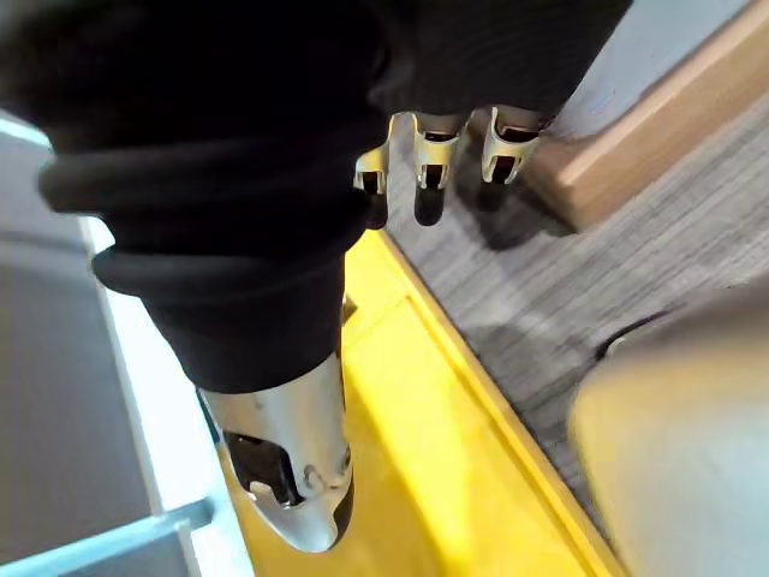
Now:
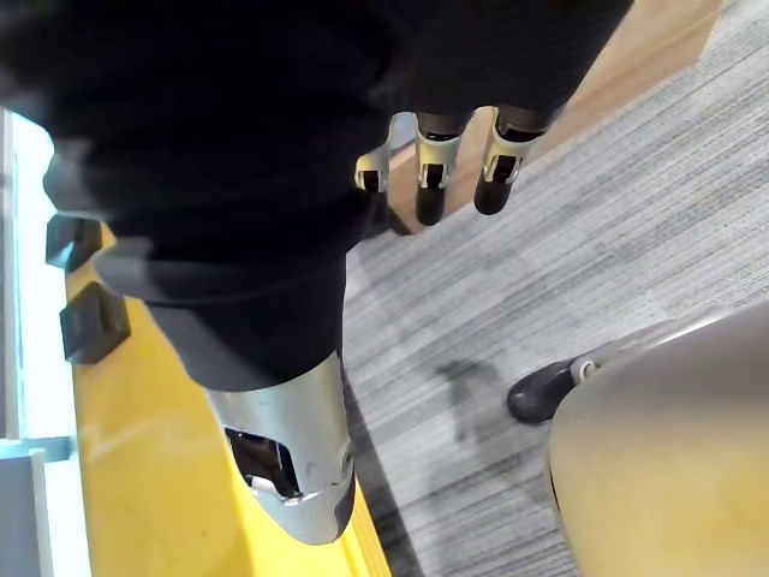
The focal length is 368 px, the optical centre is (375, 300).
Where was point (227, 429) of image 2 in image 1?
on the gripper
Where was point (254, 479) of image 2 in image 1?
on the gripper
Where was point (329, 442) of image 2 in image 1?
on the gripper
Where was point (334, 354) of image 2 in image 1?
on the gripper
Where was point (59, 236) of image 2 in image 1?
hidden
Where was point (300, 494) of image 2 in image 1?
on the gripper
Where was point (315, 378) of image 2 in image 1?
on the gripper
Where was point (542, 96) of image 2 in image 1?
on the gripper
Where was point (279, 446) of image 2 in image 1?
on the gripper
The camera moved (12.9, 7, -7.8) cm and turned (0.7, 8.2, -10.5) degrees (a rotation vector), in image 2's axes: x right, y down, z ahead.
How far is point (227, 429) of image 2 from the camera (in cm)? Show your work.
Same point in image 1: it moves with the camera, so can't triangulate
Estimated depth ≈ 8.0 cm
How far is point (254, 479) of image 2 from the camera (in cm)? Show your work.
Same point in image 1: it moves with the camera, so can't triangulate
Estimated depth ≈ 8.9 cm
